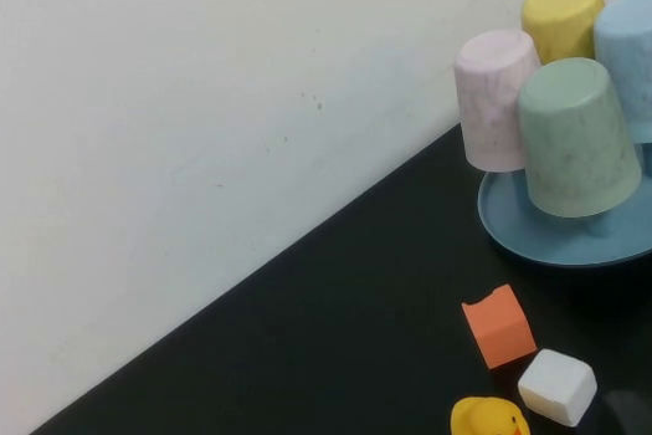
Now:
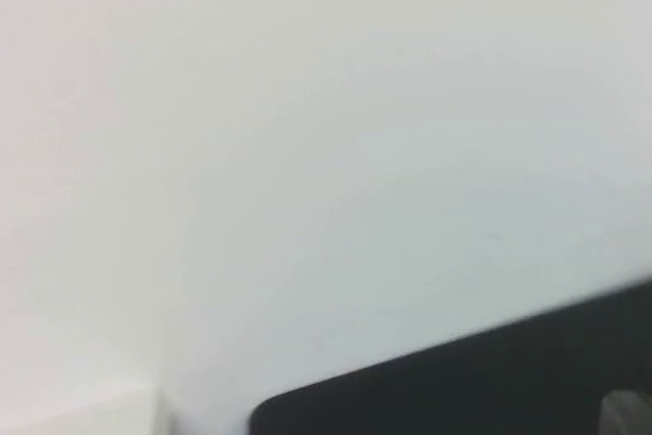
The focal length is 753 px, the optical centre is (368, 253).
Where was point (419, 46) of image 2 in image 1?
[47, 16]
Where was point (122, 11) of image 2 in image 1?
out of view
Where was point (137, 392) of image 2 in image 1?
out of view
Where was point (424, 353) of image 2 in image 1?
[178, 344]
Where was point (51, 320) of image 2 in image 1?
out of view
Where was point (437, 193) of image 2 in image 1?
[133, 173]
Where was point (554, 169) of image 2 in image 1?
[251, 114]
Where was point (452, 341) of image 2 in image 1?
[205, 320]
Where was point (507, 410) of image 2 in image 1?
[274, 379]
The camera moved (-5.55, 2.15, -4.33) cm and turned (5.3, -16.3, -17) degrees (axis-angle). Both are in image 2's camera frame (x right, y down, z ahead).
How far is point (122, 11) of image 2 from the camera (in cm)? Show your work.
In image 1: out of view, so can't triangulate
Depth by eye ≈ 55.7 cm
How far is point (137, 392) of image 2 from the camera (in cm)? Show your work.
In image 1: out of view, so can't triangulate
Depth by eye ≈ 72.9 cm
